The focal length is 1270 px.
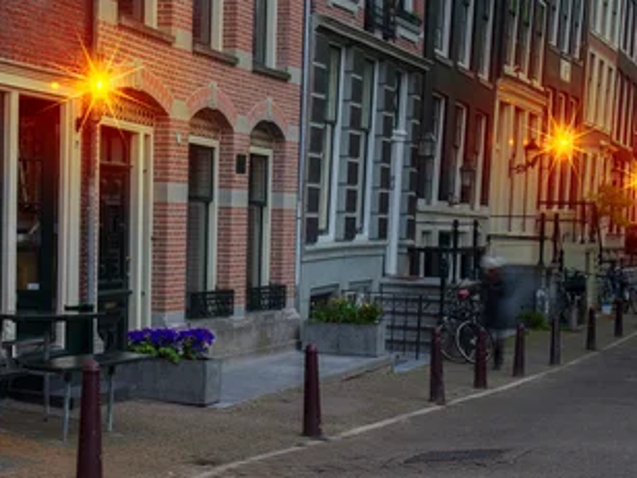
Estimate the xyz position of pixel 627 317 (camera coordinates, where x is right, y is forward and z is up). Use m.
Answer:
(8.26, 34.68, -2.12)

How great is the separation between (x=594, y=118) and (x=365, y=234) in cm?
2489

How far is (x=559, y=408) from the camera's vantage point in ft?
48.4

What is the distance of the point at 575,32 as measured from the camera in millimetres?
40705

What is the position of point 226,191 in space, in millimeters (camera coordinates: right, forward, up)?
(-1233, 16972, 637)

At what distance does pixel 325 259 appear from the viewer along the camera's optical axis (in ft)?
67.4

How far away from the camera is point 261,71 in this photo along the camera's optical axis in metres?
17.7

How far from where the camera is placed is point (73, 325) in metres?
13.4

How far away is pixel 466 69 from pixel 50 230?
55.2 ft

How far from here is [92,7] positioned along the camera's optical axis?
1332cm

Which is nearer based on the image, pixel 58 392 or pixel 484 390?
pixel 58 392

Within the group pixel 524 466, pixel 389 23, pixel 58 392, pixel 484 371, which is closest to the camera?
pixel 524 466

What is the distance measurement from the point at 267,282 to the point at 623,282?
1849 cm

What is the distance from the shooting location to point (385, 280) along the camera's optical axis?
75.0ft

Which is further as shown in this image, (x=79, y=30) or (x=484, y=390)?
(x=484, y=390)

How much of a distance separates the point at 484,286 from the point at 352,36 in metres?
4.78

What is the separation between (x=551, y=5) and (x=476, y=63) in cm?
850

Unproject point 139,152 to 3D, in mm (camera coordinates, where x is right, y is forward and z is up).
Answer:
(-2094, 14787, 1019)

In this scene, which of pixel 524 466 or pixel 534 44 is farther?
pixel 534 44

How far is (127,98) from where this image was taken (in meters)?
14.2

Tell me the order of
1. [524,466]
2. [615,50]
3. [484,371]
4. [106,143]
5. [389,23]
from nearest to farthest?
1. [524,466]
2. [106,143]
3. [484,371]
4. [389,23]
5. [615,50]

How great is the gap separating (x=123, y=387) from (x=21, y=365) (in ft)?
9.20

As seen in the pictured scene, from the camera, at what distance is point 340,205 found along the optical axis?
2160 centimetres
